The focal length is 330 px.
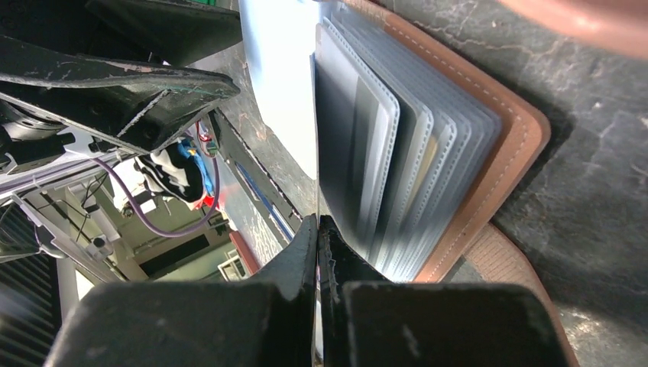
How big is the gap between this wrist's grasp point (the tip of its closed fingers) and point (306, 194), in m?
0.103

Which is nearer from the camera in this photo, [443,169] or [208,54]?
[443,169]

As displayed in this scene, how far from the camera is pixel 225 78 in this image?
168 mm

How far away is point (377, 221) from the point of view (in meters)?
0.113

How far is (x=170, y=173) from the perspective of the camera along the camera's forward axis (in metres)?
0.924

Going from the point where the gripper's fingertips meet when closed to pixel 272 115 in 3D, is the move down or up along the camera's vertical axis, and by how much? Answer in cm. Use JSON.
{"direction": "up", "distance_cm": 5.4}

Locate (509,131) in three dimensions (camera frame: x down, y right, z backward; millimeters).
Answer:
(-12, 44, -77)

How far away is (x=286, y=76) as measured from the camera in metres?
0.147

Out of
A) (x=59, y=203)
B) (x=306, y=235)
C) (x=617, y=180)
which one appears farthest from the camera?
(x=59, y=203)

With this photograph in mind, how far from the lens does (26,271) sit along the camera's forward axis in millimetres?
3759

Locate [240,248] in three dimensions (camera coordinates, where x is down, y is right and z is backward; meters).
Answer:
(0.155, -0.201, -0.809)

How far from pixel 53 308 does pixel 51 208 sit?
4.285 m

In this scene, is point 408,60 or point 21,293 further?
point 21,293

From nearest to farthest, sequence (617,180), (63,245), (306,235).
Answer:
(617,180) → (306,235) → (63,245)

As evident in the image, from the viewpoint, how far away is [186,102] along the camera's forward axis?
7.13 inches

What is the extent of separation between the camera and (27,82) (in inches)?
5.81

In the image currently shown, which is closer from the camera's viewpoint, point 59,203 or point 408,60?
point 408,60

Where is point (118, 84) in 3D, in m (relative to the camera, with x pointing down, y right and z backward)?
(-0.049, -0.099, -0.160)

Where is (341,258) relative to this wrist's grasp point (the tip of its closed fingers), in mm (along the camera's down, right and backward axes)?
(4, 7, 56)

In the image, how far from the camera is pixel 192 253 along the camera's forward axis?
18.902ft

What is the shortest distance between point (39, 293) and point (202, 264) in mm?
2176

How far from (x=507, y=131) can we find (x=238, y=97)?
0.264 m

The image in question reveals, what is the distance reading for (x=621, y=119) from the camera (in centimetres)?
6.3

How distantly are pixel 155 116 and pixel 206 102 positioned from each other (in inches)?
1.53

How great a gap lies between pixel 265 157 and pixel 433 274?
220mm

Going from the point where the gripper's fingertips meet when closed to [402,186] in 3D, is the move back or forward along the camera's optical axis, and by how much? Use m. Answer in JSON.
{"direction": "back", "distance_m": 0.054}

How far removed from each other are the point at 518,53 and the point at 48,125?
0.262 metres
